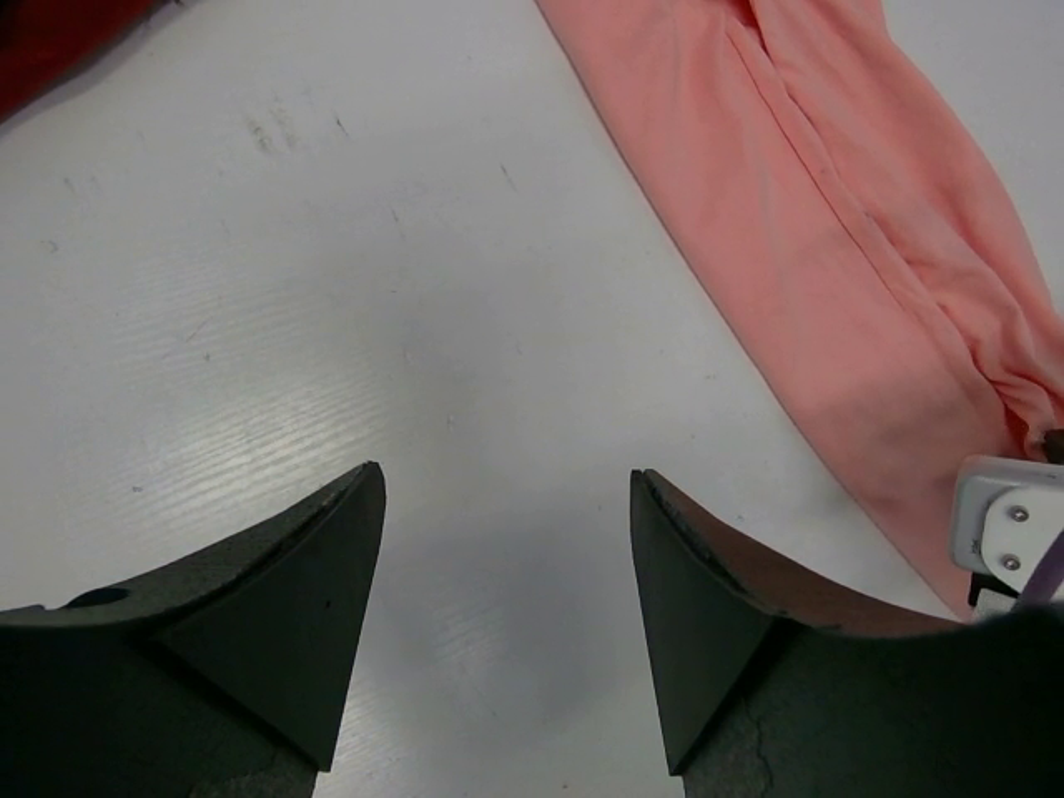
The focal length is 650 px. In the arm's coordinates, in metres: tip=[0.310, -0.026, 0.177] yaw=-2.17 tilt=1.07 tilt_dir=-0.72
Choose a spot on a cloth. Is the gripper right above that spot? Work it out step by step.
Cloth: at (828, 200)
Spot straight below the gripper: (442, 497)
Error right in the picture ≈ 0.212 m
Error up in the picture ≈ 0.172 m
Picture right, in the arm's axes = (cos(yaw), sin(yaw)) = (cos(-2.17), sin(-2.17)) = (-0.564, -0.826)
Picture up, in the arm's axes = (-sin(yaw), cos(yaw)) = (0.826, -0.564)
Move = error right · picture right + error up · picture up = 0.212 · (-0.564, -0.826) + 0.172 · (0.826, -0.564) = (0.023, -0.272) m
New position = tip + move = (0.310, -0.026) + (0.023, -0.272) = (0.333, -0.298) m
Length of the move = √(0.023² + (-0.272)²) = 0.273 m
Lined up (within 0.02 m)? 0.273 ≥ 0.02, so no
